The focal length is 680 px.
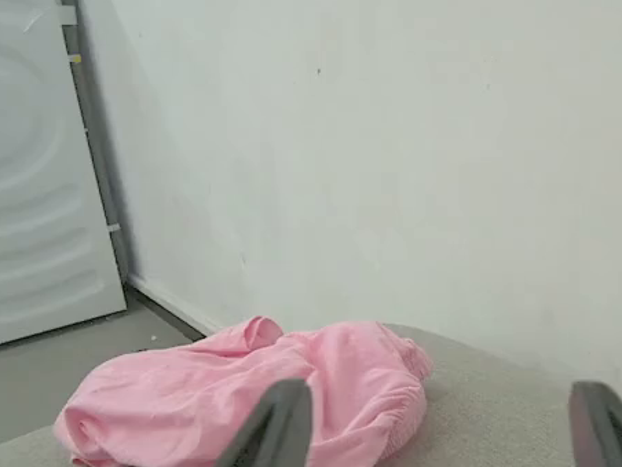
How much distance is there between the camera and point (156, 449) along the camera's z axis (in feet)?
1.277

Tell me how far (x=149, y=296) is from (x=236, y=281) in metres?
0.585

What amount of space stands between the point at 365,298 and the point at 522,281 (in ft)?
0.994

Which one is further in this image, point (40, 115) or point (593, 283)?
point (40, 115)

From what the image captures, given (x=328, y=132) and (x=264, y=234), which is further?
(x=264, y=234)

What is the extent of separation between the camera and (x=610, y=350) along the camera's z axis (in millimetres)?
582

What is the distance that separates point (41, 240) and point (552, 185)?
1305 mm

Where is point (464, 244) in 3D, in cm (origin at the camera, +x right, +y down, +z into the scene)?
(16.4, 1.1, 72.8)

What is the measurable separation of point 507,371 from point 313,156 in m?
0.504

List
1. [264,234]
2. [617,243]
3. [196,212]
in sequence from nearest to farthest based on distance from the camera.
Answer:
1. [617,243]
2. [264,234]
3. [196,212]

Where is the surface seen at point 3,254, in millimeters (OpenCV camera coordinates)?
(-647, 51, 1596)

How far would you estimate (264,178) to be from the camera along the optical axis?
1.100 metres

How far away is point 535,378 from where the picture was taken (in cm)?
51.0

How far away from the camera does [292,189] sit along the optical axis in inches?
40.55

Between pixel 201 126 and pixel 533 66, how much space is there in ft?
2.506

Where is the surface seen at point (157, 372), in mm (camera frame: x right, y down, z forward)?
(-96, 89, 448)

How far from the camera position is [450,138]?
0.710 meters

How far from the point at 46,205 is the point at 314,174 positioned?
34.08 inches

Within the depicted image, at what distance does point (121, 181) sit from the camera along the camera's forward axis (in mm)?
1729

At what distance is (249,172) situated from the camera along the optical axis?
3.735ft

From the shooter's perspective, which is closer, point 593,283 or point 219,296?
point 593,283

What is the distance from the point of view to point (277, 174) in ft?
3.493

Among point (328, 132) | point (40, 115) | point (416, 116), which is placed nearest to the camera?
point (416, 116)
